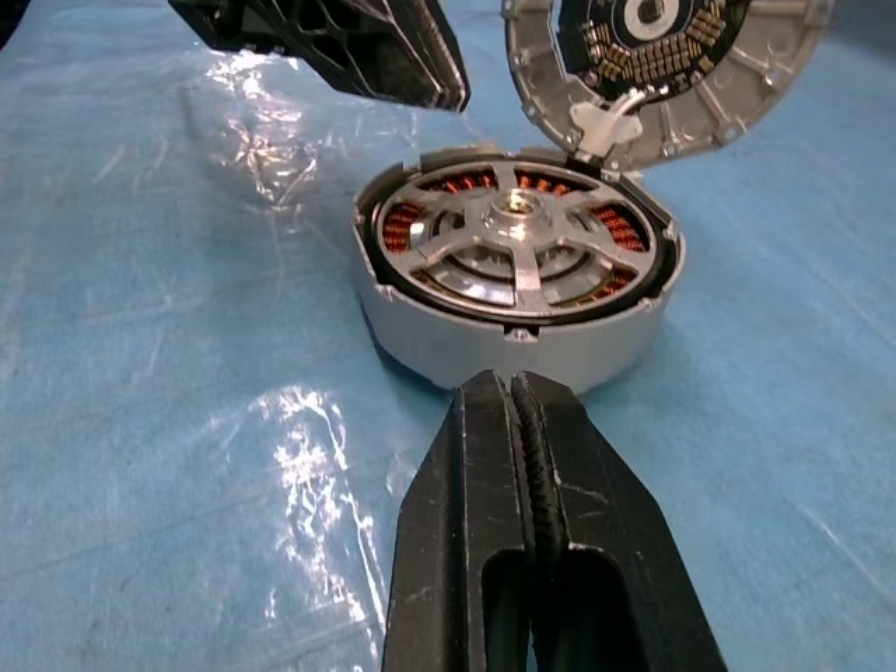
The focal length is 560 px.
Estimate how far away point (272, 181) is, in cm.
23.7
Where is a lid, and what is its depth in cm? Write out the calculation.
Position in the image: (639, 84)
Edges: (515, 85), (790, 85)
Size in pixels = 790 − 515 = 275 px
Real size ≈ 8.2 cm
Distance from the camera = focal length × real size / size in pixels = 560 × 8.2 / 275 = 16.7 cm
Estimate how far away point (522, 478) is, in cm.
7.0
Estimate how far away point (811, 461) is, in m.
0.149
